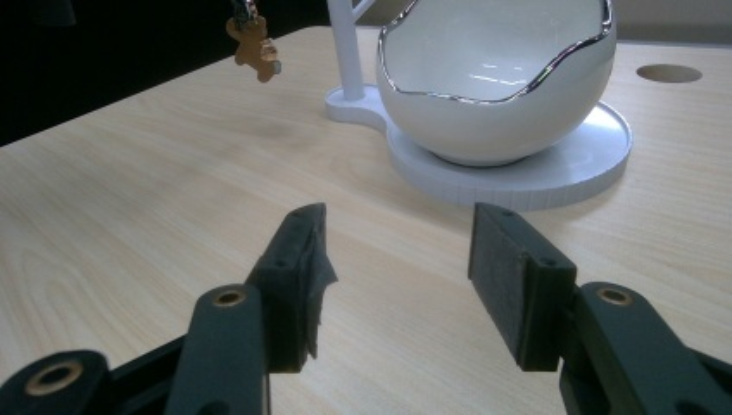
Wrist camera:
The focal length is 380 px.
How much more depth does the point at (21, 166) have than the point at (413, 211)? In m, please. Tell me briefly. Close to 0.121 meters.
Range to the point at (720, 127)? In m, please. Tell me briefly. I'd estimate 0.263 meters.
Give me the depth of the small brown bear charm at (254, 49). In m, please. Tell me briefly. The depth is 0.324 meters.
